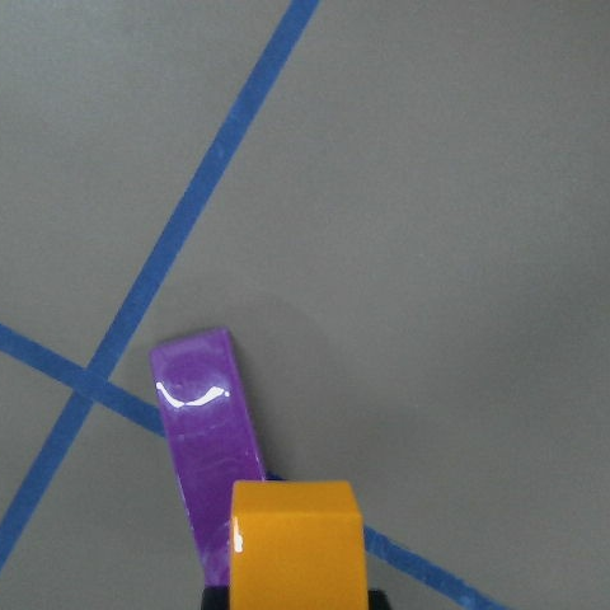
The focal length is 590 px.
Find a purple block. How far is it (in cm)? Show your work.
Location: (201, 397)
Endpoints: (176, 468), (257, 447)
Apparent size = √((257 - 176)² + (468 - 447)²) = 84 px
True size ≈ 3.0 cm
Depth = focal length · true size / apparent size = 590 · 3.0 / 84 = 21.1 cm
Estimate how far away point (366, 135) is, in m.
0.237
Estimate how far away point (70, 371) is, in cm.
24.1
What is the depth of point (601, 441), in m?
0.247
